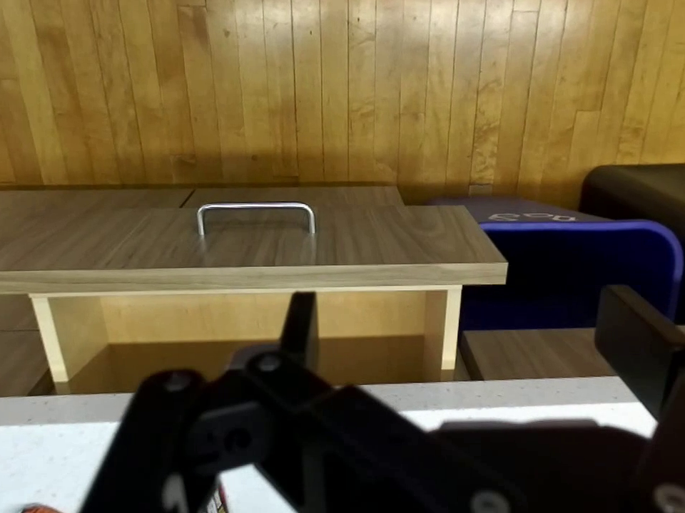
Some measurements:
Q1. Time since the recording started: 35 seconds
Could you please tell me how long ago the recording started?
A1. The recording started 35 seconds ago.

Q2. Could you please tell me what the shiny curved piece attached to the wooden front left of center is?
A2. A metal handle.

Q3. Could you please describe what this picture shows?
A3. A black gripper is over a white surface, with an open wooden drawer, a dark blue object on the right and a wood plank floor beyond.

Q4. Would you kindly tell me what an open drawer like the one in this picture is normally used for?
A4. It is normally used for storing things.

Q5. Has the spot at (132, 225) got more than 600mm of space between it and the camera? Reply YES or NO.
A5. NO

